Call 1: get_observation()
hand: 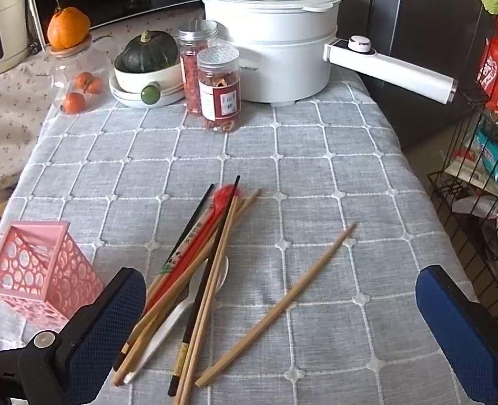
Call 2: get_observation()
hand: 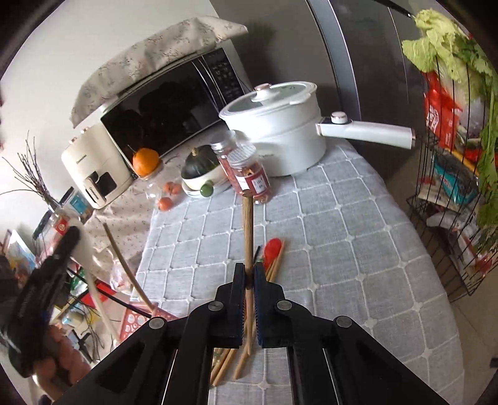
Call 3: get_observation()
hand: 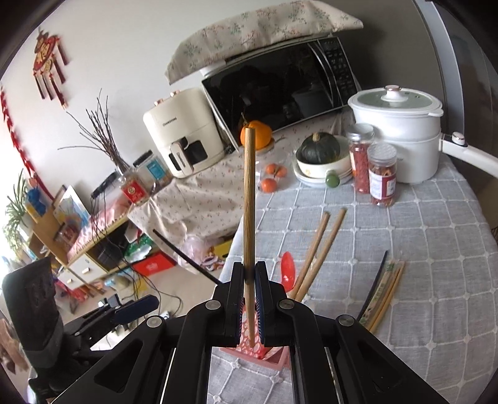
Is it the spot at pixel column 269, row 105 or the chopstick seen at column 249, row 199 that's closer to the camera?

chopstick seen at column 249, row 199

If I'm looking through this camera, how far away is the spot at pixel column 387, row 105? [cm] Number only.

25.4

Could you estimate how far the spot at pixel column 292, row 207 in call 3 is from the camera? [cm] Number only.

43.9

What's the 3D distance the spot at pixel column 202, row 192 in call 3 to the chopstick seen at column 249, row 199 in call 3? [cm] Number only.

58.4

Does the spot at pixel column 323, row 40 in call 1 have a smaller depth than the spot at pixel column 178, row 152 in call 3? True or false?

true

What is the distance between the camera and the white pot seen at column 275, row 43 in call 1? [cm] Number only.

41.6

